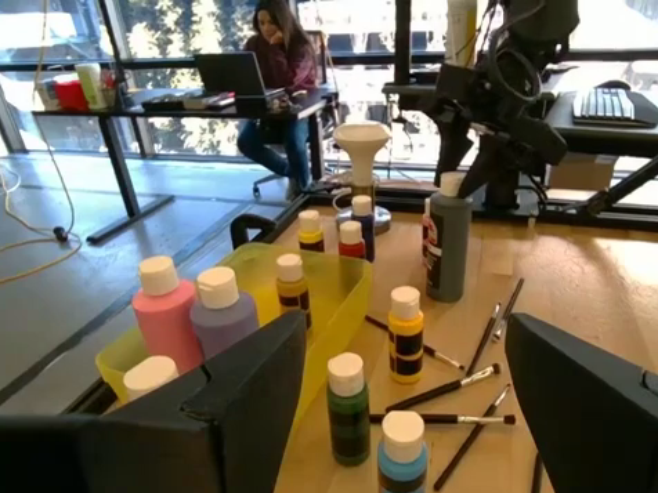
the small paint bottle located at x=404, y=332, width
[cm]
Best guess: 3.3 cm.
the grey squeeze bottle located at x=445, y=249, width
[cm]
Best guess: 4.6 cm.
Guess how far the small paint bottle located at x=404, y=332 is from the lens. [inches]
Roughly 16.7 in.
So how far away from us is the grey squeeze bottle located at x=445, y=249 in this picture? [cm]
I'd estimate 54.1 cm.
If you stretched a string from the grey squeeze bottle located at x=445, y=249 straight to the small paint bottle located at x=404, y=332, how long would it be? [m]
Straight line: 0.154 m.
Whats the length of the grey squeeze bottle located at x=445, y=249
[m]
It comes to about 0.164 m.
